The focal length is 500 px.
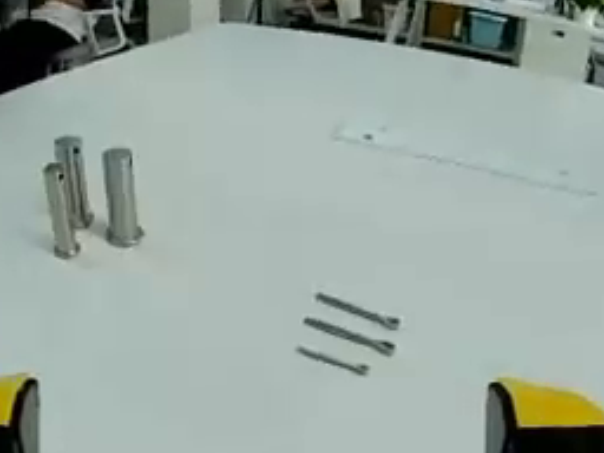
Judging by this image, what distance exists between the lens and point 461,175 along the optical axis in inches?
18.57

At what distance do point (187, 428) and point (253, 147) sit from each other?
32.7 centimetres

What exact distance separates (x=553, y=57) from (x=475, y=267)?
2.616 metres

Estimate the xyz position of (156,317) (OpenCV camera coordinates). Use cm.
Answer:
(-8.0, 5.3, 27.1)

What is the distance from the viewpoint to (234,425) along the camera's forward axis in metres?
0.215

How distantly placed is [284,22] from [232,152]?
3968 millimetres

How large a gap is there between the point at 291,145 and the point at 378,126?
126 millimetres

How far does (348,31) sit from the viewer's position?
4251 mm

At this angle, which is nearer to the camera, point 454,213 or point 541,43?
point 454,213

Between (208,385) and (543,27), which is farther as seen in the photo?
(543,27)

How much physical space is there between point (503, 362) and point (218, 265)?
0.186 meters

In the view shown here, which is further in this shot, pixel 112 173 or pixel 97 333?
pixel 112 173

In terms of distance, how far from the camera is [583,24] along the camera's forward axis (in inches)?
102.78

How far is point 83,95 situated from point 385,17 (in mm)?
4714

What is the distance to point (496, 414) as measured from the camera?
133mm

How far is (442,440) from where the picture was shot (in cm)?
21.7

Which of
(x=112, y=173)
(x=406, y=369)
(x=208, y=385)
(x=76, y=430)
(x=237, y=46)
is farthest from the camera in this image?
(x=237, y=46)

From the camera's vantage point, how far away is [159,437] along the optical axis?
0.667 ft

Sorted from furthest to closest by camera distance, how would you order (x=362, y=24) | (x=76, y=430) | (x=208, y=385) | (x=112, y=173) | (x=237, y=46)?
1. (x=362, y=24)
2. (x=237, y=46)
3. (x=112, y=173)
4. (x=208, y=385)
5. (x=76, y=430)

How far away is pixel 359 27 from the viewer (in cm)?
436.1

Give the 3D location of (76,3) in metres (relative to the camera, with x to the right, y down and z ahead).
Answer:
(-1.139, -1.130, 2.184)

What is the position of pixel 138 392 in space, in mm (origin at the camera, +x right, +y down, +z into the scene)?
(-76, 82, 223)

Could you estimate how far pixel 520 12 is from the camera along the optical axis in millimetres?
2498
